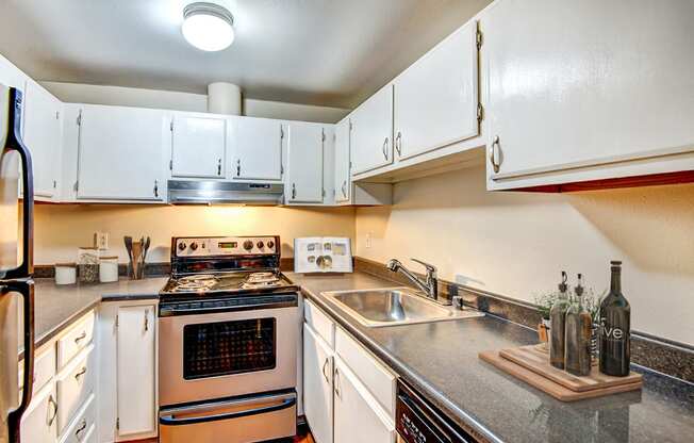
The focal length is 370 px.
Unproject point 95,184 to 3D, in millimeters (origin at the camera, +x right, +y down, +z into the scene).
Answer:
(-1606, -234, 2363)

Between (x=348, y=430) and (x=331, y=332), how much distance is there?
0.42 meters

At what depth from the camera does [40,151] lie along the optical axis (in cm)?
208

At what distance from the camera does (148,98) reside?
274cm

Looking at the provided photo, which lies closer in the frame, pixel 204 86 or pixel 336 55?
pixel 336 55

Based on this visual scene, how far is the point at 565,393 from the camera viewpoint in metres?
0.89

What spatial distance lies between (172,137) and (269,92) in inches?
30.8

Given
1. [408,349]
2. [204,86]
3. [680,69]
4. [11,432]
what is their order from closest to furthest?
[680,69], [11,432], [408,349], [204,86]

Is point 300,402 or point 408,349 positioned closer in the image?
point 408,349

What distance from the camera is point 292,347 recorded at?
7.52 ft

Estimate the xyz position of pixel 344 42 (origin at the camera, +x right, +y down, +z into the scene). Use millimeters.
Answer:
(-14, -968, 1999)

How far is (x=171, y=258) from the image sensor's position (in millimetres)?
2621

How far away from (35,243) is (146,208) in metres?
0.71

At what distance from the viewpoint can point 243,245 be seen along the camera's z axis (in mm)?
2797

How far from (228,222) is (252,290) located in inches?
32.9

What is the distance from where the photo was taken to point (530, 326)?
1458 millimetres

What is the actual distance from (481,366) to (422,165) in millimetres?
1001

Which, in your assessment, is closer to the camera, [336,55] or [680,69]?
[680,69]

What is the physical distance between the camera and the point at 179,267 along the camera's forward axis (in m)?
2.63

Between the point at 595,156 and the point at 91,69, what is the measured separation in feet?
9.21

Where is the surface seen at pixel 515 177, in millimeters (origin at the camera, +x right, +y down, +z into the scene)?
(510, -133, 1119)

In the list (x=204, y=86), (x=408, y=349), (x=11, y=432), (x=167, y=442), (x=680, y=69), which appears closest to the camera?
(x=680, y=69)

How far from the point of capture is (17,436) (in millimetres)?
900
